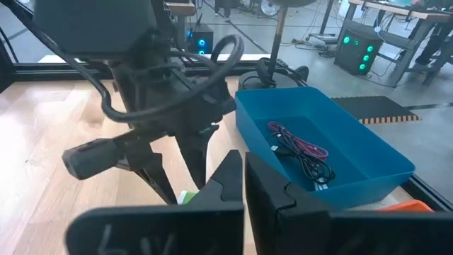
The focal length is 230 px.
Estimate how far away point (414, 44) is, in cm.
276.2
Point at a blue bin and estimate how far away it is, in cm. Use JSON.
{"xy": [370, 166], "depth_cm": 36.9}
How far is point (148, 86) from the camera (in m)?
0.200
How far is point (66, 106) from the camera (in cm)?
48.4
